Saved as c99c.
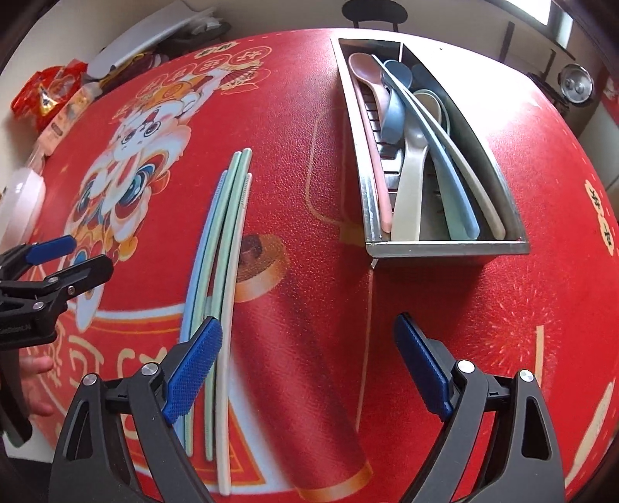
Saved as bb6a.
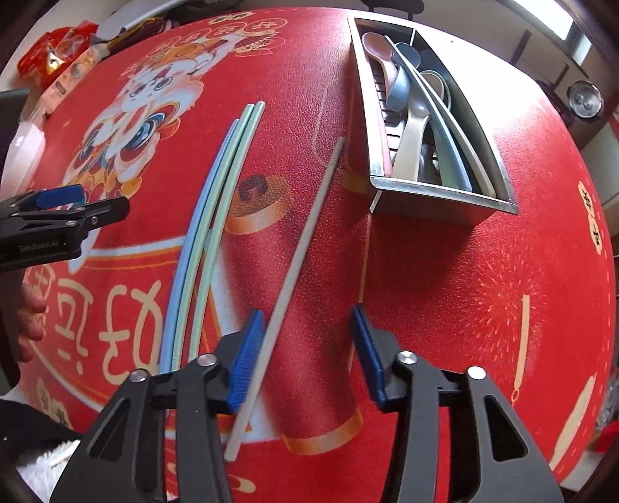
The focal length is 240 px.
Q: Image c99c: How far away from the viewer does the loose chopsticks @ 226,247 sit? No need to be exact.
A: 145 mm
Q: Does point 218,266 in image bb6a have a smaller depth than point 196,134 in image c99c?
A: Yes
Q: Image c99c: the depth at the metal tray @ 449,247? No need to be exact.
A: 92 mm
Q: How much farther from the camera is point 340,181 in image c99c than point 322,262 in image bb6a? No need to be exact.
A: 24 mm
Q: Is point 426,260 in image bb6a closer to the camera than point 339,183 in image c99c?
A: Yes
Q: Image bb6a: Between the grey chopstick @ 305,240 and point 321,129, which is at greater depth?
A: Point 321,129
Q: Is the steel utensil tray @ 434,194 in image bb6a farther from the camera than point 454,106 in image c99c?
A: No
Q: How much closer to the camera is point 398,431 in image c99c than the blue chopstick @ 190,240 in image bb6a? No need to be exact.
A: 38 mm
